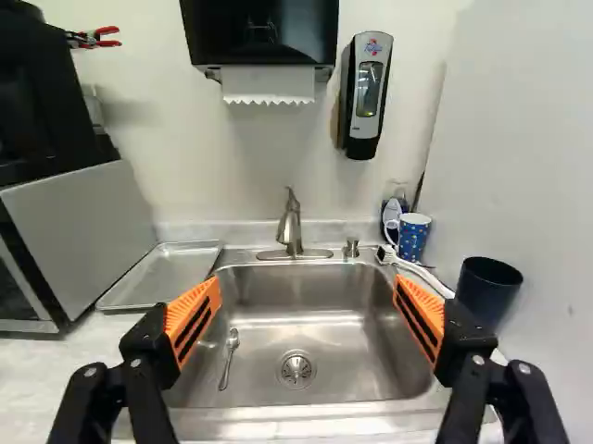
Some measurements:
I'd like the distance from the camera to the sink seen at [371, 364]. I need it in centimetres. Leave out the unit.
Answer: 60.7
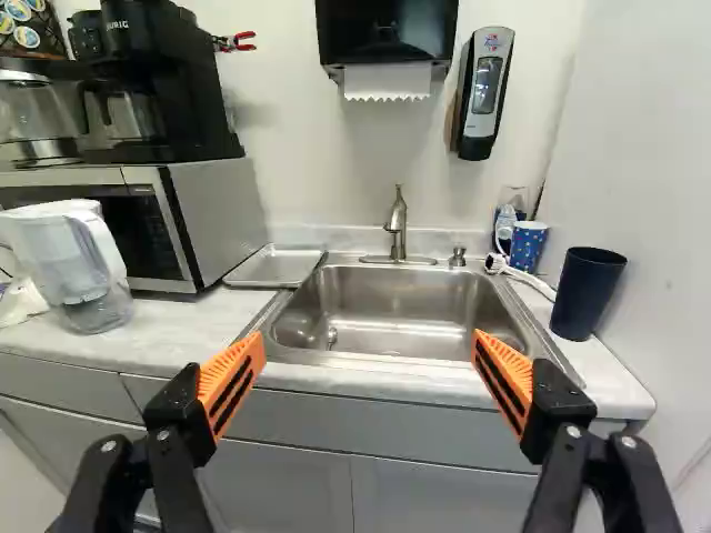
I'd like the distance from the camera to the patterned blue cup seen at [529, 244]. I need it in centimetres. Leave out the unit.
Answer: 73.2
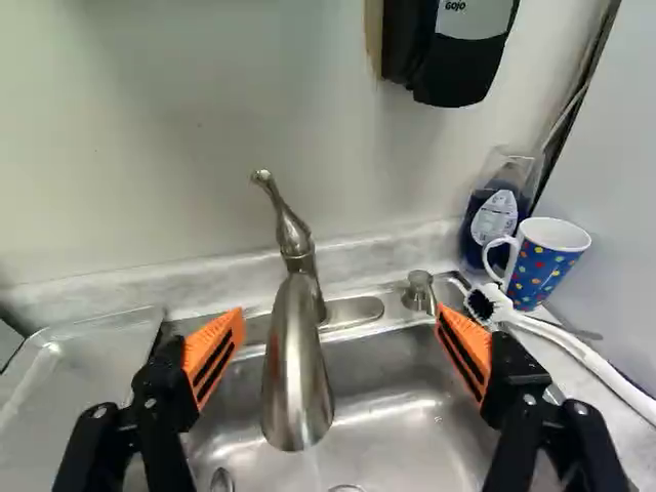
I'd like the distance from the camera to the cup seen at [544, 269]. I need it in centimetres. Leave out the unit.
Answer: 35.0
